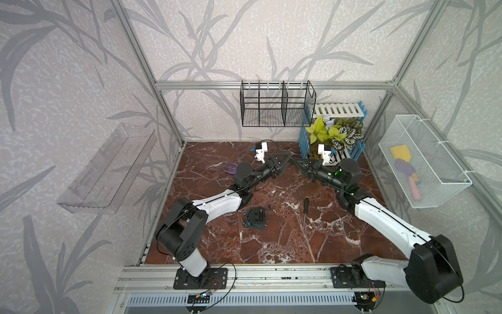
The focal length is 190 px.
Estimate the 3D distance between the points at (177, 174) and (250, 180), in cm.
61.1
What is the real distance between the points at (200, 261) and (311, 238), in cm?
48.2
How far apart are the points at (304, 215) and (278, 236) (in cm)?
16.0
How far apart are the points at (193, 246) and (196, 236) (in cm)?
3.1
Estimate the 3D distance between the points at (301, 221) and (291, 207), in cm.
8.2
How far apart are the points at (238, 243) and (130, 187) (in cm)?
47.4
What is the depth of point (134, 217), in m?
0.844
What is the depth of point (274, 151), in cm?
119.1
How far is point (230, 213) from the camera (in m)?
0.926
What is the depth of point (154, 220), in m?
0.961
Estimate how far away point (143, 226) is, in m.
0.901
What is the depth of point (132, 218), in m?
0.831
